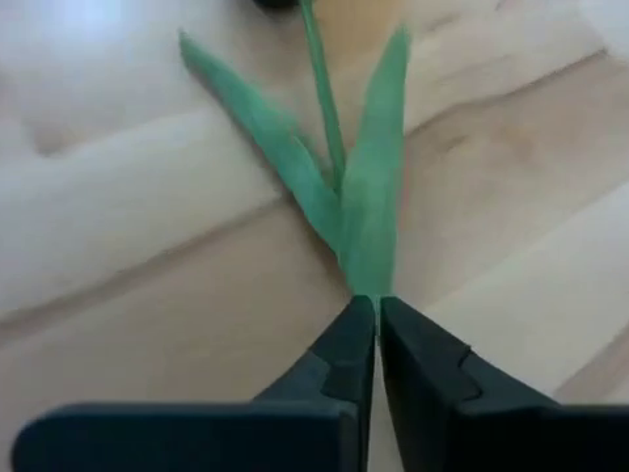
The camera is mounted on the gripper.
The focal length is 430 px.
how far is the leaves at (362,171) off the gripper line vertically in the hand cam
Measure in cm.
2.9 centimeters up
How far laterally do the gripper fingers have to travel to be aligned with the leaves at (362,171)? Measure in cm.
0.3 centimeters to the left
Compute the distance along the gripper's forward axis from the finger tips to the leaves at (362,171). Measure in cm.
4.0 centimeters
